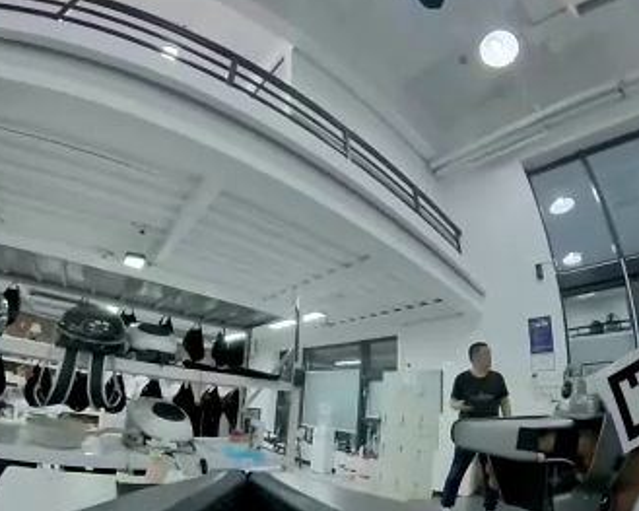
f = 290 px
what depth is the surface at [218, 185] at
It's about 2.0 meters away.
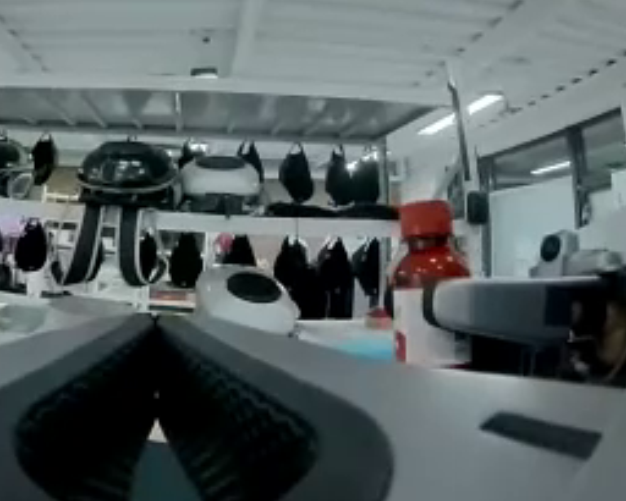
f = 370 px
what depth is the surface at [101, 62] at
It's about 2.6 meters away.
